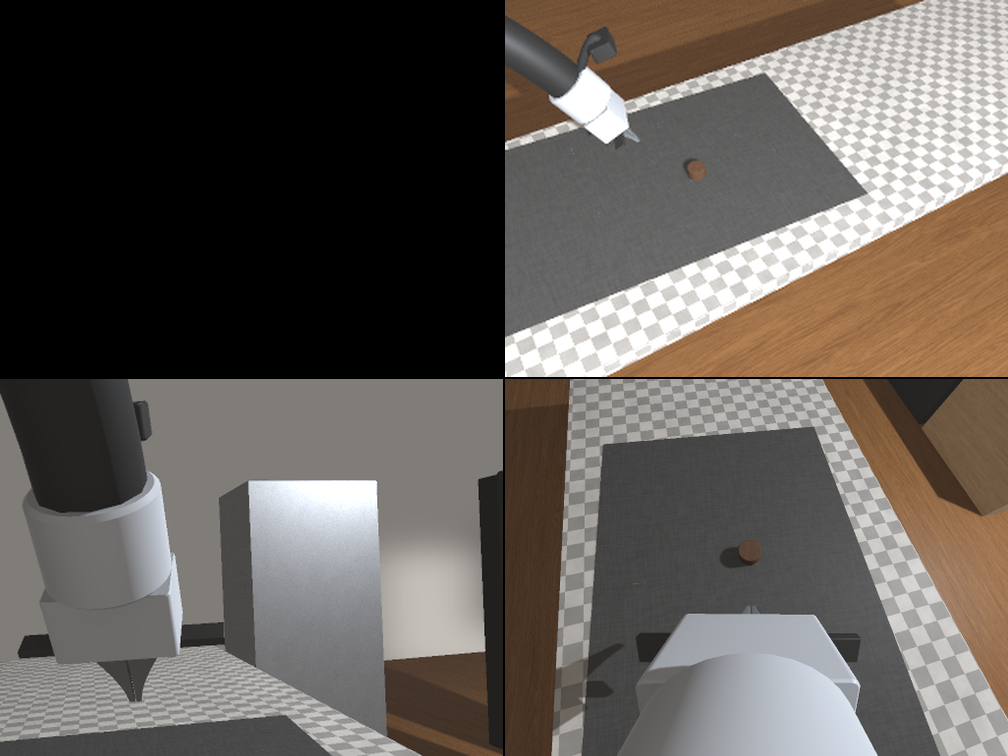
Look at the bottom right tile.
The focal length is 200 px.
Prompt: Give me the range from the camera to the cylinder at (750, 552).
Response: about 27.5 centimeters

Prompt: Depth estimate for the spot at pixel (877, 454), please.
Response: about 133.1 centimeters

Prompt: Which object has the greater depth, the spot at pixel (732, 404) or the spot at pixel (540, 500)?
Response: the spot at pixel (540, 500)

